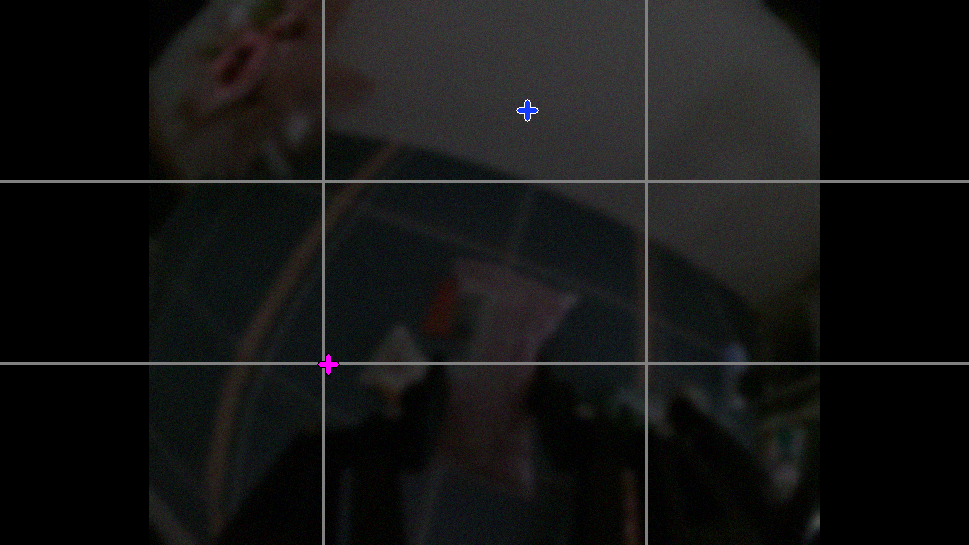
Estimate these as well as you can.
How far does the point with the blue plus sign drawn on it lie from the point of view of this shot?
31.8 cm.
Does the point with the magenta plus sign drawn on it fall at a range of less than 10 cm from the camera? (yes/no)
No.
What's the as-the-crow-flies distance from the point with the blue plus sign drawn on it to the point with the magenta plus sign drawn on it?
38.7 cm.
